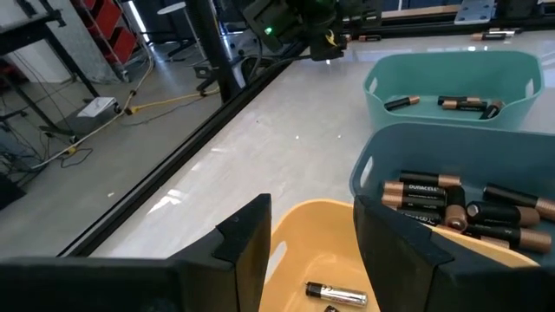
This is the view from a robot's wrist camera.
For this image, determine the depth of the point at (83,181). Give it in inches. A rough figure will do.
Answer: Approximately 84 in.
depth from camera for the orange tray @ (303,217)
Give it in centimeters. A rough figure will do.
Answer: Approximately 21 cm.
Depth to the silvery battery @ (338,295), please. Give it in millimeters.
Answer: Approximately 204 mm.
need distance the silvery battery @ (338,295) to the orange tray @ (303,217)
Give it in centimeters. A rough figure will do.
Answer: Approximately 6 cm.
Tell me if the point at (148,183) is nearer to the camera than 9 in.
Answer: No.
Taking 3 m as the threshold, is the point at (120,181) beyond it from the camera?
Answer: No.
